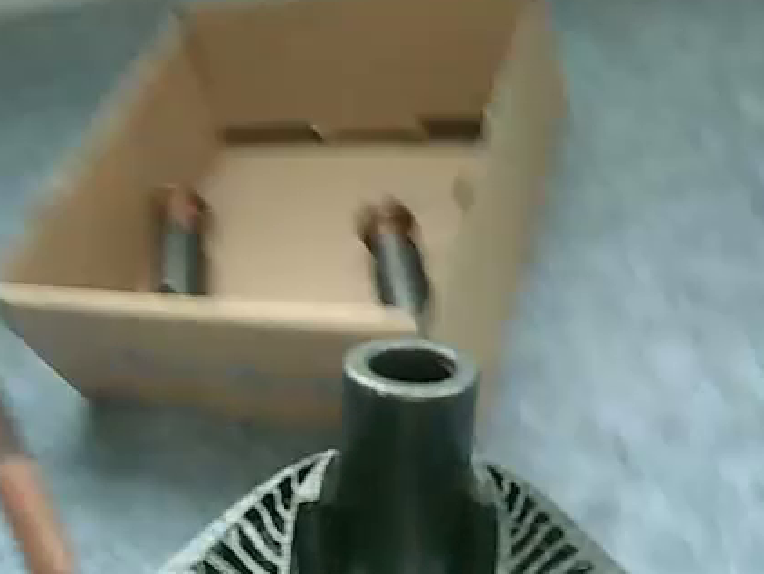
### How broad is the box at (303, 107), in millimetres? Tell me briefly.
The estimated width of the box at (303, 107) is 175 mm.

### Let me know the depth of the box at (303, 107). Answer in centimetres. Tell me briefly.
From the viewpoint of this photo, the box at (303, 107) is 32.9 cm away.

